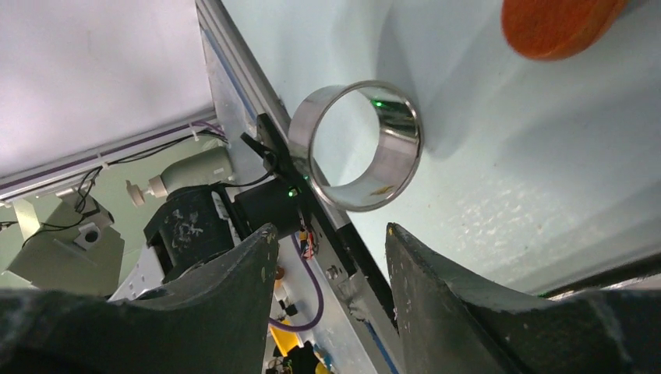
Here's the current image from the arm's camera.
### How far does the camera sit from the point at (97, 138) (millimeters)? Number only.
569

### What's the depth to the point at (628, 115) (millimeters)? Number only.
89

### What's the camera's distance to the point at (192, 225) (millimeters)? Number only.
289

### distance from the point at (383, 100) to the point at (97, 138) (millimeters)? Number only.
588

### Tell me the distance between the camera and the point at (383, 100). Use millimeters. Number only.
170

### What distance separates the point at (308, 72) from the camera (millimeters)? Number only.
244

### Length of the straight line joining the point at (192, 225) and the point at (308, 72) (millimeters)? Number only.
162

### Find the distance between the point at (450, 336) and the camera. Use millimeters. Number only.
67

